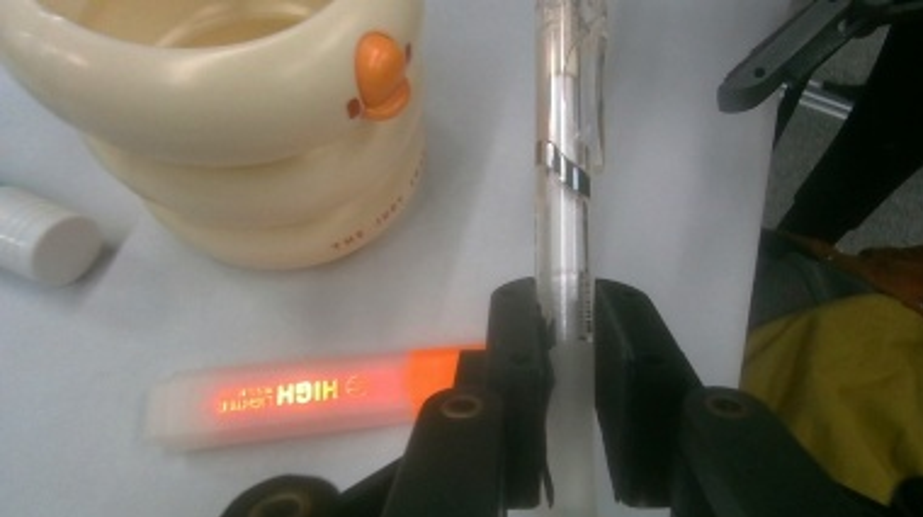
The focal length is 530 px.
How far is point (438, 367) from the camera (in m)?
0.18
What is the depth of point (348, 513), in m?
0.06
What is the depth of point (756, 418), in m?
0.07
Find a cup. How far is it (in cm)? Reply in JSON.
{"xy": [231, 134], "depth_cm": 12.2}
